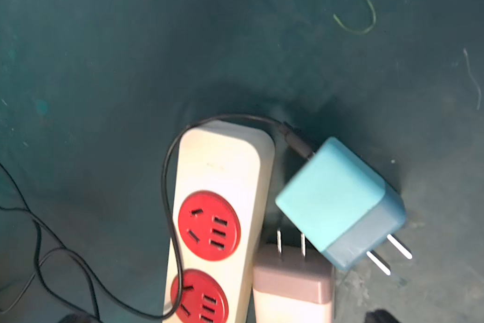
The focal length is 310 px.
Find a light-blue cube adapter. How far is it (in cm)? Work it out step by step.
Location: (340, 202)
Edges: (320, 251), (384, 181)
Size in the image = sqrt((384 - 320)^2 + (251 - 181)^2) = 95 px
Real size ≈ 4.2 cm
Depth = focal length * real size / size in the image = 310 * 4.2 / 95 = 13.7 cm
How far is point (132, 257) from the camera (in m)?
0.239
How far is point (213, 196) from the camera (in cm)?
16.0
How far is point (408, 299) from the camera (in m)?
0.166
